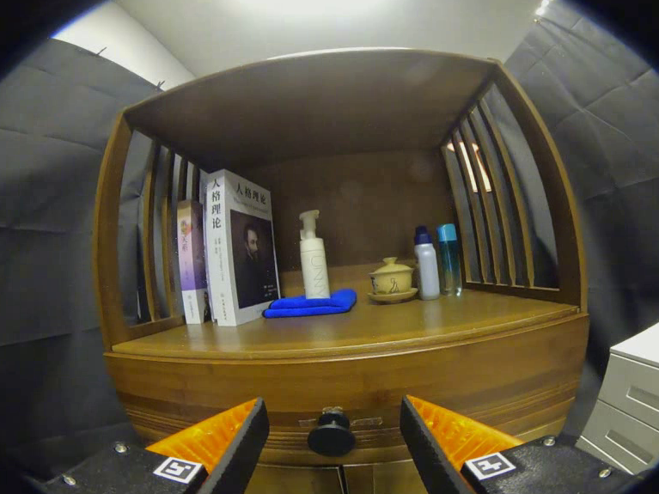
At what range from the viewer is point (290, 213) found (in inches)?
21.33

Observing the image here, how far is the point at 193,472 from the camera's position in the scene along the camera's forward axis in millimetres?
54

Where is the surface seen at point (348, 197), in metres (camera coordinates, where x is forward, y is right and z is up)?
(0.540, 0.036, 0.112)

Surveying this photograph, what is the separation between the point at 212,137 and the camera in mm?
483

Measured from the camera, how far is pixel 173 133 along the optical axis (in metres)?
0.424

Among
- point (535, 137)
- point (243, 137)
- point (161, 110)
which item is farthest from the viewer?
point (243, 137)

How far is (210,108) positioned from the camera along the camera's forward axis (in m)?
0.382

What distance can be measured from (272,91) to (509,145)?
1.199ft

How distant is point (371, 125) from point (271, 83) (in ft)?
0.785

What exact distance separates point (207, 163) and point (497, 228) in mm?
589

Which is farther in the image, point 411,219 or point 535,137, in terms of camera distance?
point 411,219

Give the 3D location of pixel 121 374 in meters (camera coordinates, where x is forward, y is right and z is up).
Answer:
(0.197, -0.213, -0.137)

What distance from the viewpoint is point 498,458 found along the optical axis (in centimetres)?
5.4

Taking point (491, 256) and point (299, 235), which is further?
point (299, 235)

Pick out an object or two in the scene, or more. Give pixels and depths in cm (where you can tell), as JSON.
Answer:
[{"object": "folded blue cloth", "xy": [312, 304], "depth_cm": 36.5}, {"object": "white pump bottle", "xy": [314, 259], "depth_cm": 41.9}, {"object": "countertop", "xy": [374, 327]}, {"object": "lidded teacup", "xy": [393, 278], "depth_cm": 39.3}]

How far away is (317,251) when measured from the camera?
42.2 centimetres

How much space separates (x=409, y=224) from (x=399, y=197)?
6.5cm

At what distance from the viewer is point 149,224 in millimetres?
352
